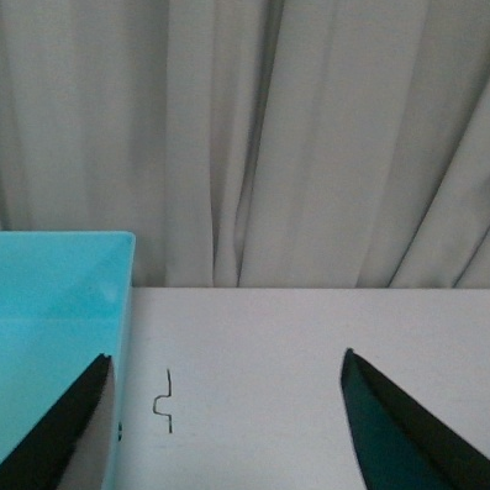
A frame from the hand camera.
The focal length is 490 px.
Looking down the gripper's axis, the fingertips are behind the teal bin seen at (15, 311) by 13.0 inches.
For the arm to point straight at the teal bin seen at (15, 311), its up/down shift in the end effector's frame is 9.2 inches down.
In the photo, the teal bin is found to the left of the gripper.
